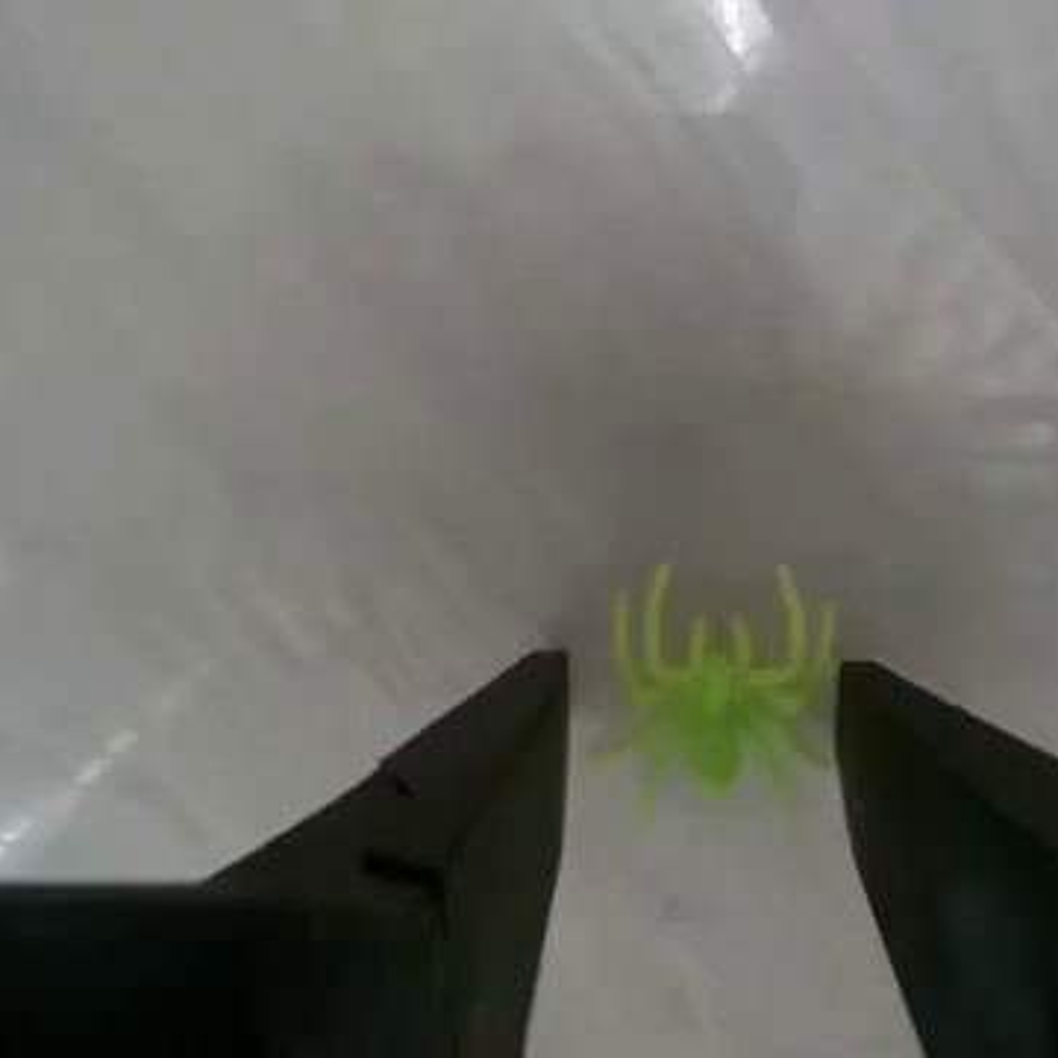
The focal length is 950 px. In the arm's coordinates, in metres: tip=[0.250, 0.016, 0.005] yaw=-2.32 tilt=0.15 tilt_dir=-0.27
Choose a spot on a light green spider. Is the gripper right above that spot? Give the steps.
Light green spider: at (709, 706)
Going straight down, the gripper lands at: (718, 693)
Error right in the picture: about -0.001 m
Error up in the picture: about -0.001 m
Picture right, in the arm's axes = (cos(yaw), sin(yaw)) = (cos(-2.32), sin(-2.32)) = (-0.681, -0.732)
Picture up, in the arm's axes = (-sin(yaw), cos(yaw)) = (0.732, -0.681)
Move = error right * picture right + error up * picture up = -0.001 * (-0.681, -0.732) + (-0.001) * (0.732, -0.681) = (0.000, 0.001) m
New position = tip + move = (0.250, 0.016) + (0.000, 0.001) = (0.250, 0.017) m
Length of the move = sqrt(0.000^2 + 0.001^2) = 0.001 m
Lined up (within 0.02 m)? 0.001 < 0.02, so yes
